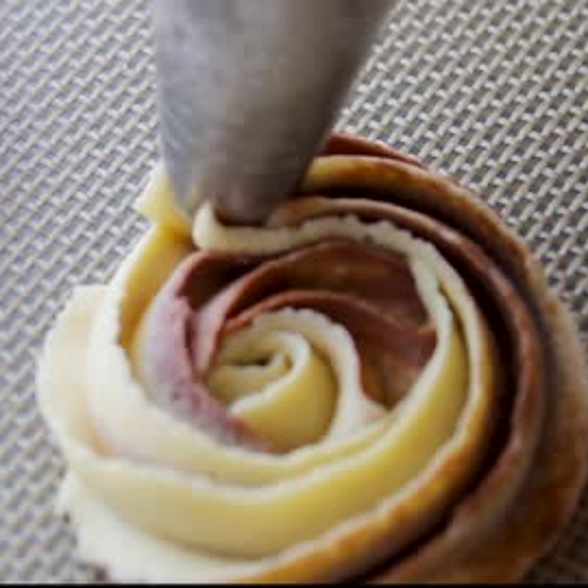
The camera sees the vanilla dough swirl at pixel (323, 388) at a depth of 26 cm.
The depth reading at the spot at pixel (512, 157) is 30 cm.
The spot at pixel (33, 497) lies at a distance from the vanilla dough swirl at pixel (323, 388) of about 3 cm.
